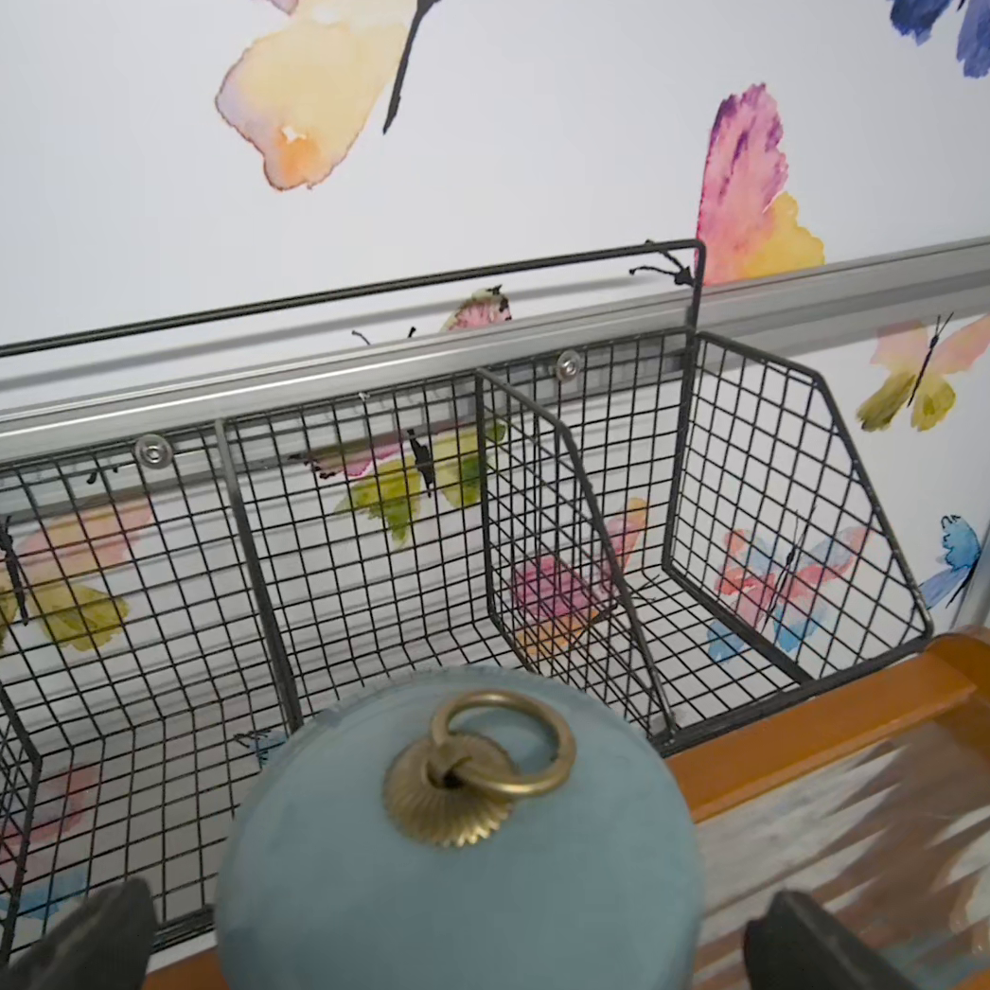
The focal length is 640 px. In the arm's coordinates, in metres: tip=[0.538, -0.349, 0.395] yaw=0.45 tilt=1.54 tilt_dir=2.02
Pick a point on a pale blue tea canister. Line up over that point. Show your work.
Pale blue tea canister: pixel (460, 909)
Spot straight below the gripper: (443, 912)
Gap right in the picture ≈ 0.002 m
Gap up in the picture ≈ -0.002 m
Picture right, in the arm's axes = (cos(yaw), sin(yaw)) = (cos(0.45), sin(0.45)) = (0.900, 0.435)
Picture up, in the arm's axes = (-sin(yaw), cos(yaw)) = (-0.435, 0.900)
Move = gap right × picture right + gap up × picture up = 0.002 × (0.900, 0.435) + (-0.002) × (-0.435, 0.900) = (0.003, -0.001) m
Goal = tip + move = (0.538, -0.349) + (0.003, -0.001) = (0.541, -0.350) m
Distance to move = √(0.003² + (-0.001)²) = 0.003 m
Lined up before moving (within 0.02 m)? 0.003 < 0.02, so yes
